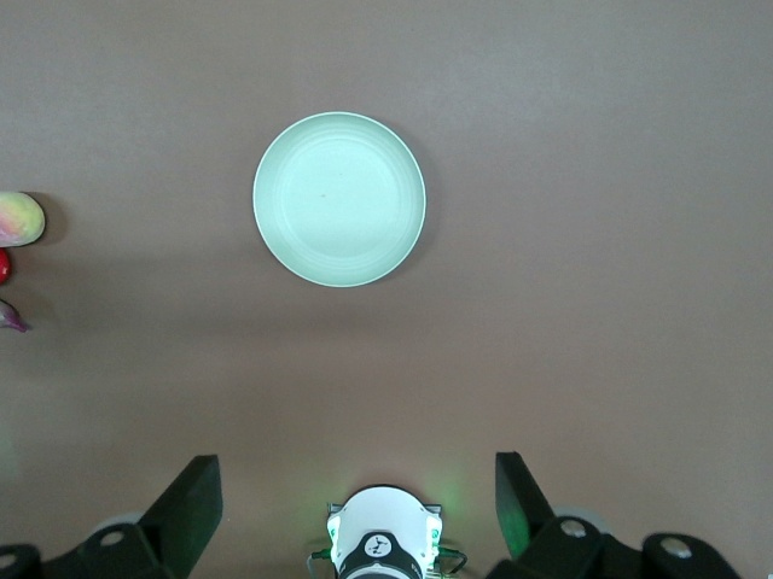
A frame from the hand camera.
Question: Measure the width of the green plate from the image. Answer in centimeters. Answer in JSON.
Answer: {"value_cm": 22.2}

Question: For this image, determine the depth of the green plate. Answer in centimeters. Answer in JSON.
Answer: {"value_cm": 62.3}

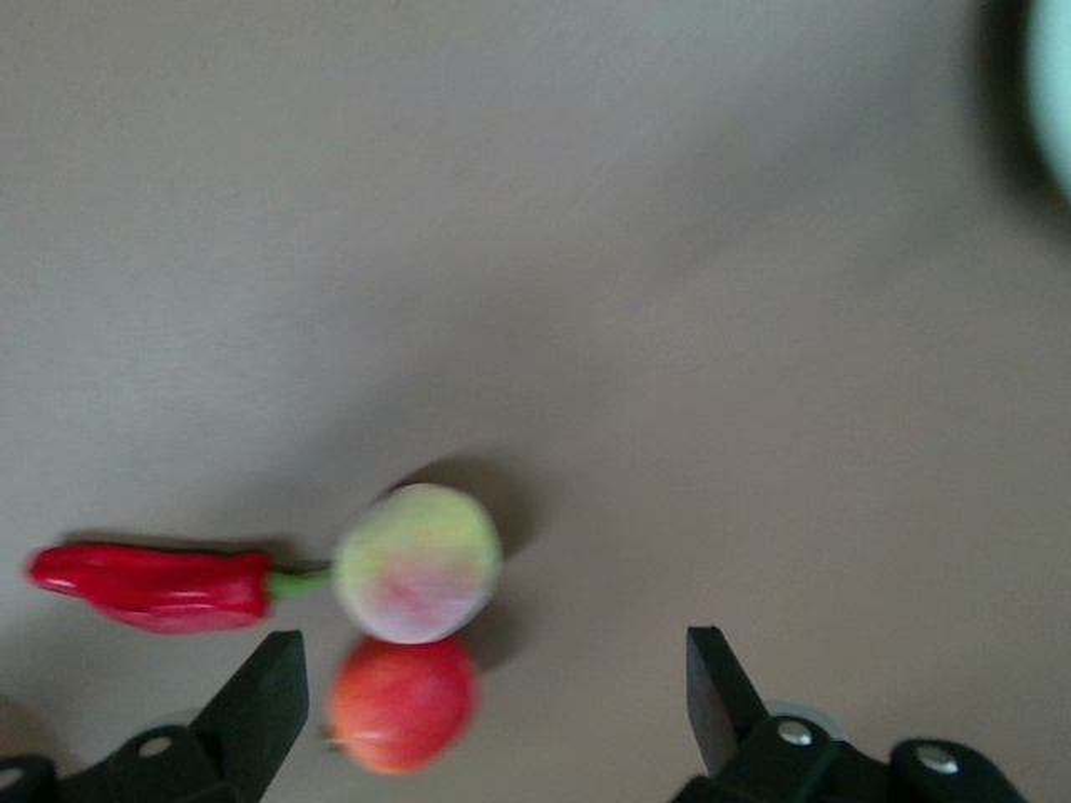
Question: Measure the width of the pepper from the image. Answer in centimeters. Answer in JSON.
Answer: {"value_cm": 4.6}

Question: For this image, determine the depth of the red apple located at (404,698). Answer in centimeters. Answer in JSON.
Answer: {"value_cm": 32.4}

